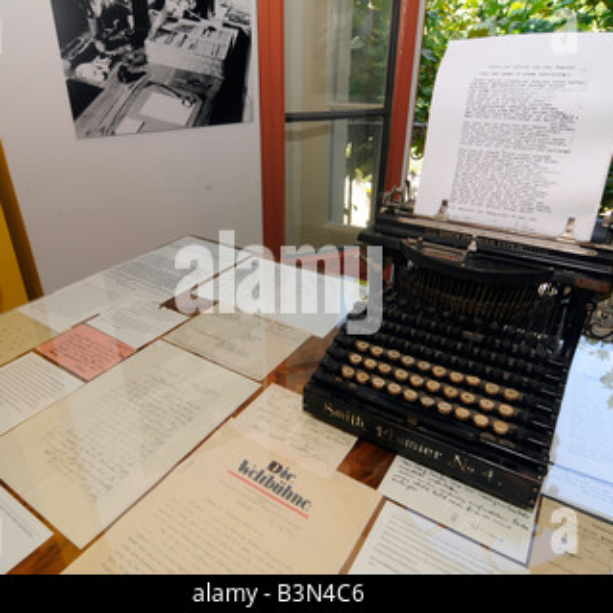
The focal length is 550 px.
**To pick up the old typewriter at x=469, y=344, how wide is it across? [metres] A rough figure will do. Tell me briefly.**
Around 0.33 m across.

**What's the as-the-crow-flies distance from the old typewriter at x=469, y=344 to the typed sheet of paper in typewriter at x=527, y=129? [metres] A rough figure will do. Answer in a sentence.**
That's roughly 0.24 m.

